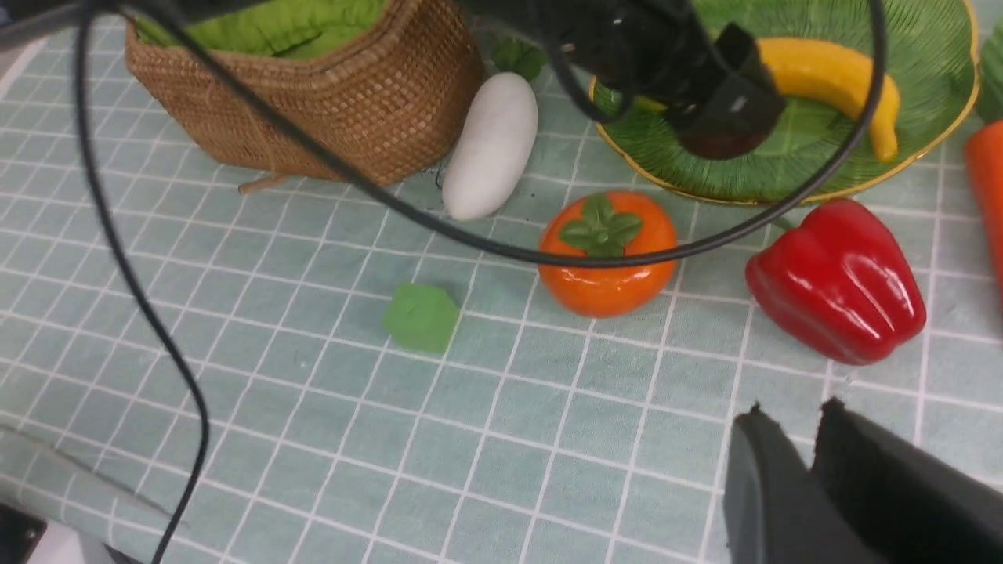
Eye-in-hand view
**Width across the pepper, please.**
7.4 cm

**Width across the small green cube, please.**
5.0 cm

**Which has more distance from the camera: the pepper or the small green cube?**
the small green cube

